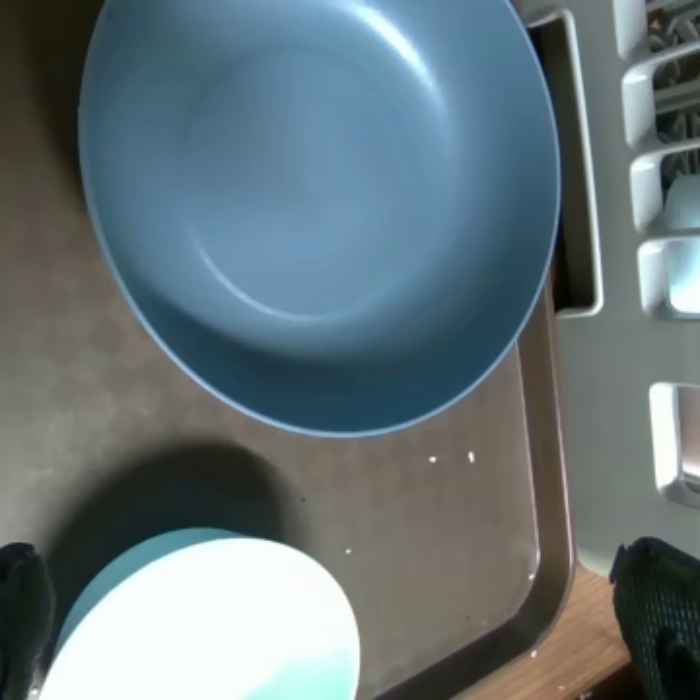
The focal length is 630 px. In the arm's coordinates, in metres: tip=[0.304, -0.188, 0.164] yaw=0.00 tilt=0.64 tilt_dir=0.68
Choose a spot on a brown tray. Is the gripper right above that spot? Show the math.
Brown tray: pixel (53, 444)
Where the gripper would land: (104, 411)
Error right in the image: about -0.019 m
Error up in the image: about -0.011 m
Image right, in the arm's axes = (cos(yaw), sin(yaw)) = (cos(0.00), sin(0.00)) = (1.000, 0.000)
Image up, in the arm's axes = (-sin(yaw), cos(yaw)) = (0.000, 1.000)
Move = error right * image right + error up * image up = -0.019 * (1.000, 0.000) + (-0.011) * (0.000, 1.000) = (-0.019, -0.011) m
Goal = tip + move = (0.304, -0.188) + (-0.019, -0.011) = (0.285, -0.199) m
Distance to move = sqrt((-0.019)^2 + (-0.011)^2) = 0.022 m
Lined up (within 0.02 m)? 0.022 >= 0.02, so no
